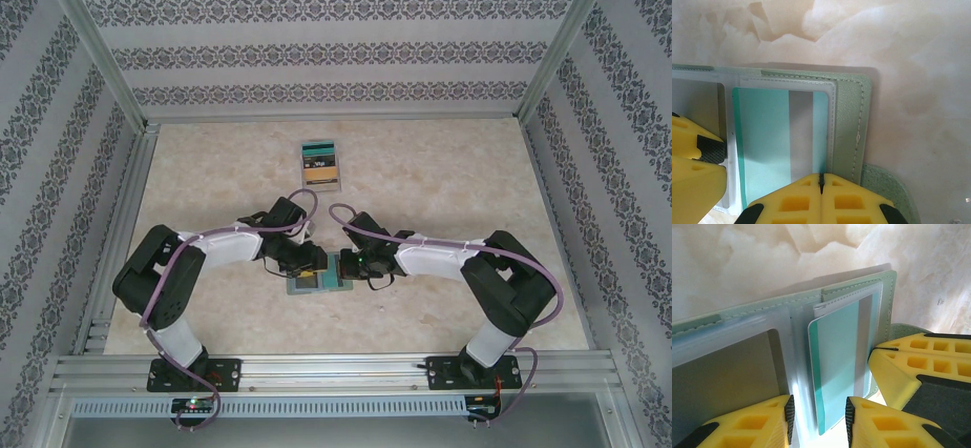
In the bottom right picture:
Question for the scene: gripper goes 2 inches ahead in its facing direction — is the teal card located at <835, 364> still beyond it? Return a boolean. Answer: false
